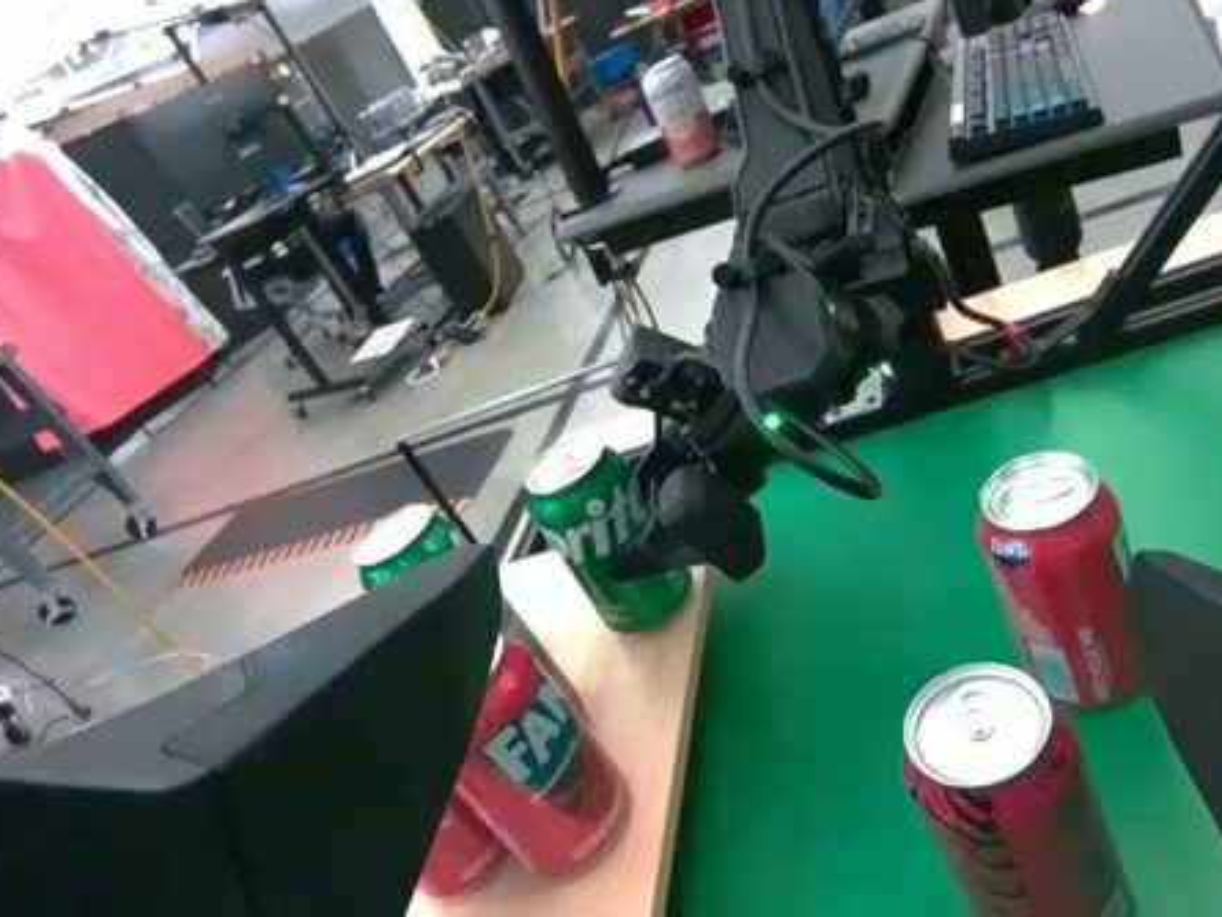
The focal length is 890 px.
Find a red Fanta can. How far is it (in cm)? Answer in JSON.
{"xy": [998, 783], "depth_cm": 30.0}
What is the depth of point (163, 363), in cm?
522.4
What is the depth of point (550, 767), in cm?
40.8
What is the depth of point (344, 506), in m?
3.285
